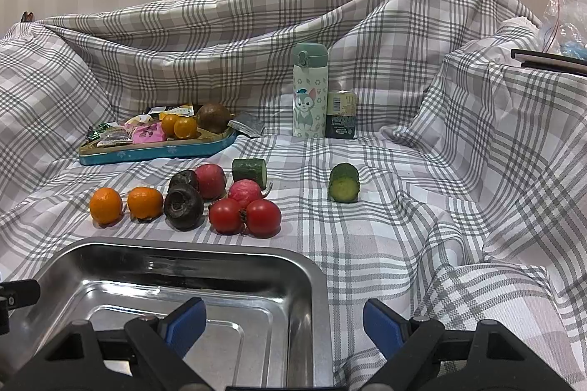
### Would the red radish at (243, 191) need a longer hook than the mint cartoon bottle at (311, 57) to pull it in to the camera?
No

### If a ripple spread out evenly in all directions from the camera, which object would it pass second, the mint cartoon bottle at (311, 57) or the red radish?
The mint cartoon bottle

